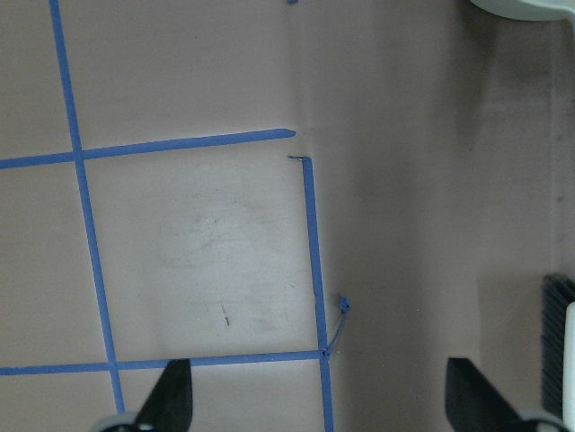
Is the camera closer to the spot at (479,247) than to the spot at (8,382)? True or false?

true

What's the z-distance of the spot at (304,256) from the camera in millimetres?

440 mm

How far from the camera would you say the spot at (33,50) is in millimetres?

430 mm

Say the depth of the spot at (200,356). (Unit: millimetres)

465 mm

